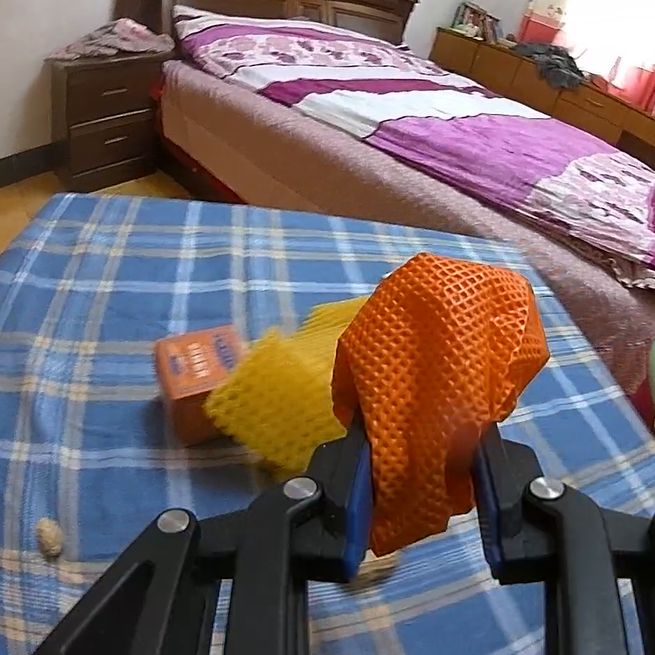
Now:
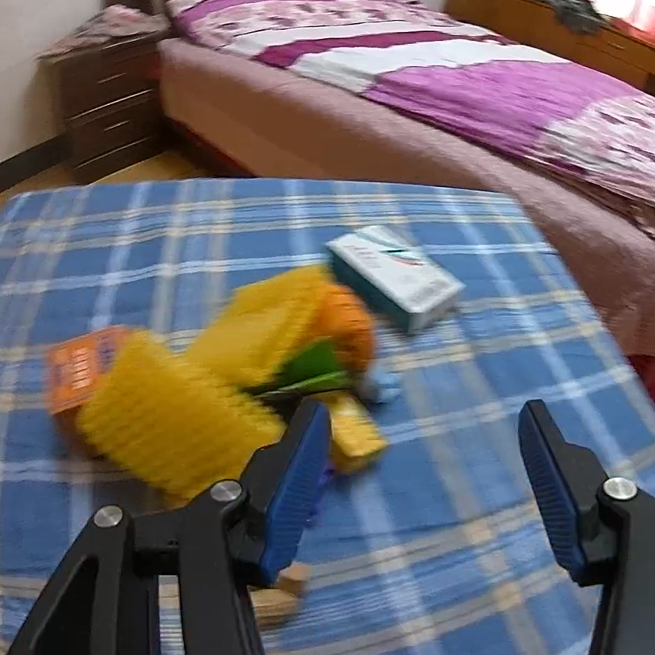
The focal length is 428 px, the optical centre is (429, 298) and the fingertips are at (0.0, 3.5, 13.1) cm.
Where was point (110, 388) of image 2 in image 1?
[241, 377]
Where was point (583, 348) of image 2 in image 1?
[584, 371]
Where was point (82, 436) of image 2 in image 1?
[208, 420]
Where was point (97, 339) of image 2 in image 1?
[211, 336]
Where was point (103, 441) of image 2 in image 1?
[232, 423]
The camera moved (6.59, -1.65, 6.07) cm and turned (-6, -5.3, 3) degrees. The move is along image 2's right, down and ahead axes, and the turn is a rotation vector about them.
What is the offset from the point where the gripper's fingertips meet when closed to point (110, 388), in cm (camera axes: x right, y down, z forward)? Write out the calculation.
In image 1: (241, 377)
Lens distortion: too large to triangulate
Estimated depth: about 14.1 cm
Right of the camera: about -13.5 cm
Down from the camera: about 3.8 cm
Offset = (right, down, depth) - fingertips = (-13.5, 3.8, 14.1) - (0.0, 3.5, 13.1) = (-13.5, 0.3, 1.0) cm
Would the fingertips close on that exact spot? no
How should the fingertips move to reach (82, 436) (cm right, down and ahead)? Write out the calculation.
In image 1: (208, 420)
Lens distortion: too large to triangulate
Estimated depth: about 14.8 cm
Right of the camera: about -16.8 cm
Down from the camera: about 6.7 cm
Offset = (right, down, depth) - fingertips = (-16.8, 6.7, 14.8) - (0.0, 3.5, 13.1) = (-16.8, 3.2, 1.7) cm
Would the fingertips close on that exact spot? no
